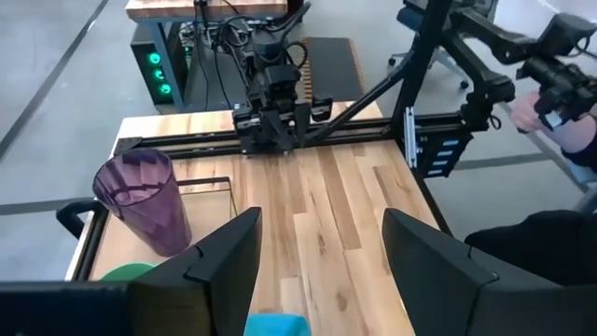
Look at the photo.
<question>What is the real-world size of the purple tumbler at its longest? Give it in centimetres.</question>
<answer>About 14.7 cm, I think.</answer>
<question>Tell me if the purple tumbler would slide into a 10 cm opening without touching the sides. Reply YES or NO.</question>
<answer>YES</answer>
